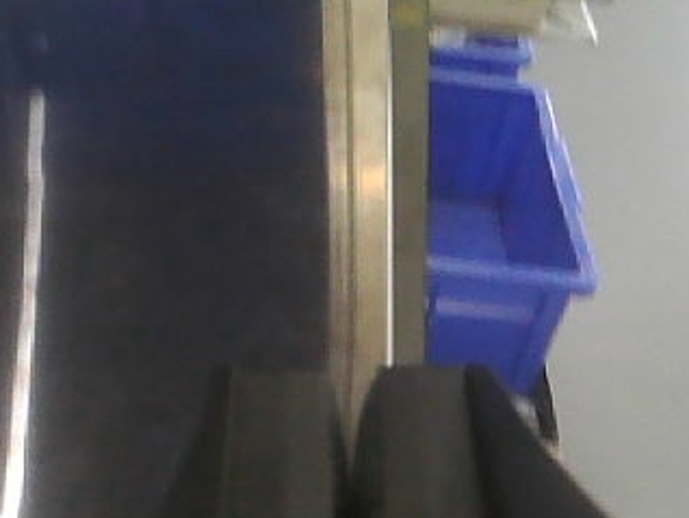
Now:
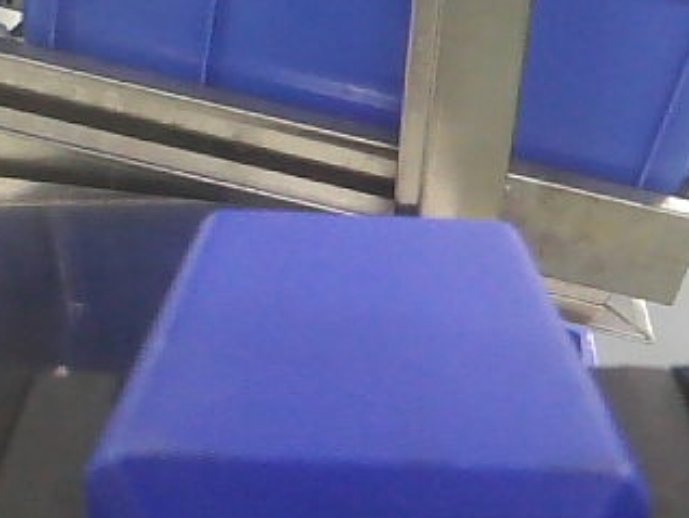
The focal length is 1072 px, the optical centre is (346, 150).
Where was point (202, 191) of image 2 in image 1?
out of view
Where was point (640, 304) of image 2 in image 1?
[581, 5]
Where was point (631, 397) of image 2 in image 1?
on the gripper
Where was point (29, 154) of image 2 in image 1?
out of view
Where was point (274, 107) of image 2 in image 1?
out of view
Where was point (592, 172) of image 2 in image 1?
out of view
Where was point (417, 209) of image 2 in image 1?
out of view
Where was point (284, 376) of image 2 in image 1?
out of view
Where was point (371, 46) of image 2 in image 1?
out of view
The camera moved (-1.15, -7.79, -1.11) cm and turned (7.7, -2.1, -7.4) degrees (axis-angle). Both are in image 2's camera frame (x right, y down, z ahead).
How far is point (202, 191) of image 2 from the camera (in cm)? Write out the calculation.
Match in image 1: out of view, so can't triangulate
Depth ≈ 66.2 cm
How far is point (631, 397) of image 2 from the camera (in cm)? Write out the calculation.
Match in image 1: it moves with the camera, so can't triangulate
Depth ≈ 10.0 cm
